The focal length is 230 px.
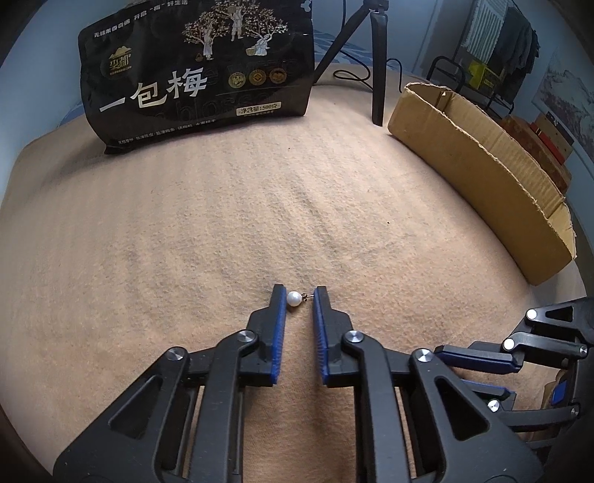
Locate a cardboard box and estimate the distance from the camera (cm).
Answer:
(482, 163), 14.9 cm

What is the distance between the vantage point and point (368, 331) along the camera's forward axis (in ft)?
0.381

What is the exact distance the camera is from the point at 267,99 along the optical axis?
19.8 centimetres

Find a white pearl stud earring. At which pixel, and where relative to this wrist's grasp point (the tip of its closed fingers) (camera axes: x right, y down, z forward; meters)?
(294, 298), offset (-0.001, 0.000, -0.010)

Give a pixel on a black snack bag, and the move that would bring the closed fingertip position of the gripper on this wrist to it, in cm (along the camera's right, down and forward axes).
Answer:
(197, 70), offset (-9.2, -18.7, 2.6)

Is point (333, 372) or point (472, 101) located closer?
point (333, 372)

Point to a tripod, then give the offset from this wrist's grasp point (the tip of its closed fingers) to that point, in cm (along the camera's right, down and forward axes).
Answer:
(377, 66), offset (9.9, -24.3, 8.4)

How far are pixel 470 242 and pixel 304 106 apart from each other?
21.6cm

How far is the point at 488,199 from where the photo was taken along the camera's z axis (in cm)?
16.2

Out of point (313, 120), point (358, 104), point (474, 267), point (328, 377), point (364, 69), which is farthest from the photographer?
point (364, 69)

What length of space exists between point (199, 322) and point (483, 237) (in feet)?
0.791

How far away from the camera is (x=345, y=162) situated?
19.2cm

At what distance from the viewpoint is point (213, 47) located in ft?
0.482

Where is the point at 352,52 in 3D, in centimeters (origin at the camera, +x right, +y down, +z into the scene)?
(18.2, -60.0, 56.4)

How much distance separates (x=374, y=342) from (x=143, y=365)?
0.390 feet

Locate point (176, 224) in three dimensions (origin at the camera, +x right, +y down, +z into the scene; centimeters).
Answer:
(-8.2, -0.7, 14.0)

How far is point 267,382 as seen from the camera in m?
0.064

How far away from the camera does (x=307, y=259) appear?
137mm

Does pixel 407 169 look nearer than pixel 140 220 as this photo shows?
No

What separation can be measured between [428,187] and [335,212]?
0.349 feet

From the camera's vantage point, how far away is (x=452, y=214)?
17.5 centimetres
